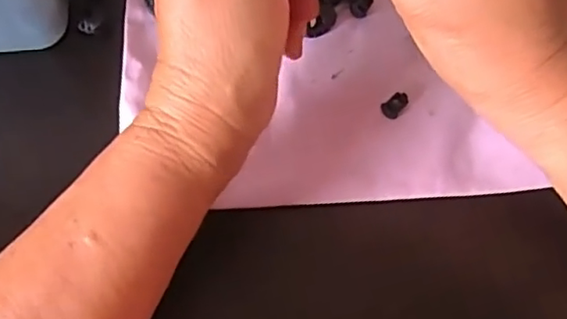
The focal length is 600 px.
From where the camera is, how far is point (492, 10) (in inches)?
8.37

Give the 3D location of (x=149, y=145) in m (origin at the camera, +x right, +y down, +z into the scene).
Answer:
(-0.052, -0.005, 0.235)

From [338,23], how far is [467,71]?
0.412 ft

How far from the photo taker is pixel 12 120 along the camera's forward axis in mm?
329

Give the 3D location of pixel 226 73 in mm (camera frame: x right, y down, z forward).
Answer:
(-22, -33, 233)

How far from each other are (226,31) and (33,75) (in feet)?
0.54

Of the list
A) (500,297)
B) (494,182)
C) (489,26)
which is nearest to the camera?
(489,26)

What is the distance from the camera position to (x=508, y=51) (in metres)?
0.22

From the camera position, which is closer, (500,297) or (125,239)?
(125,239)

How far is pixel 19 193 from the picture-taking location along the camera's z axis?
307mm

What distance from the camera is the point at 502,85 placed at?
0.23m

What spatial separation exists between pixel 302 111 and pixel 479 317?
324mm

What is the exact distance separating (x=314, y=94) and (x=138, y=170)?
5.07 inches

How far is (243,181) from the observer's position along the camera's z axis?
0.31 meters

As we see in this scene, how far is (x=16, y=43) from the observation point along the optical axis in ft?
1.06

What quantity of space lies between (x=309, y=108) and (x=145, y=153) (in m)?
0.12

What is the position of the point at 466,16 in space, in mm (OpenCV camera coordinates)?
(66, -51, 217)

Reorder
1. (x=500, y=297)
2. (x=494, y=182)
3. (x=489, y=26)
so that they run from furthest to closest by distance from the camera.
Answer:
1. (x=500, y=297)
2. (x=494, y=182)
3. (x=489, y=26)

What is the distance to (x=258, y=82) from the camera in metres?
0.24

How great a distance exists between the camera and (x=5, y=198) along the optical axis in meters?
0.31

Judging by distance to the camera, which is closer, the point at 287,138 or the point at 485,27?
the point at 485,27

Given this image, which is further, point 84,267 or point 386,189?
point 386,189

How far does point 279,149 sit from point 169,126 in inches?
3.76
